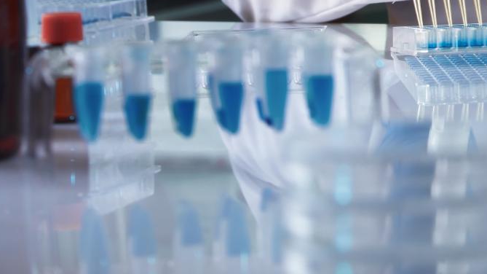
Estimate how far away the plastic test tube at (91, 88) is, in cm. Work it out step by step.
Edge pixels: (95, 46), (85, 140)
Real size: about 4.3 cm
Size in pixels = sqrt((95 - 85)^2 + (140 - 46)^2) = 95 px
Focal length: about 3390 px
Distance from the camera = focal length * real size / size in pixels = 3390 * 4.3 / 95 = 153.4 cm
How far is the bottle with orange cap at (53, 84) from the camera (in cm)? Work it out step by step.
Edge pixels: (58, 11), (43, 157)
Real size: about 6.8 cm
Size in pixels = sqrt((58 - 43)^2 + (157 - 11)^2) = 147 px
Distance from the camera = focal length * real size / size in pixels = 3390 * 6.8 / 147 = 156.8 cm
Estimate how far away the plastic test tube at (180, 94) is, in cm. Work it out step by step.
Edge pixels: (182, 39), (183, 137)
Real size: about 4.5 cm
Size in pixels = sqrt((183 - 182)^2 + (137 - 39)^2) = 98 px
Distance from the camera = focal length * real size / size in pixels = 3390 * 4.5 / 98 = 155.7 cm
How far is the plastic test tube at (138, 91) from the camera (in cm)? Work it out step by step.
Edge pixels: (136, 42), (138, 140)
Real size: about 4.4 cm
Size in pixels = sqrt((138 - 136)^2 + (140 - 42)^2) = 98 px
Distance from the camera = focal length * real size / size in pixels = 3390 * 4.4 / 98 = 152.2 cm
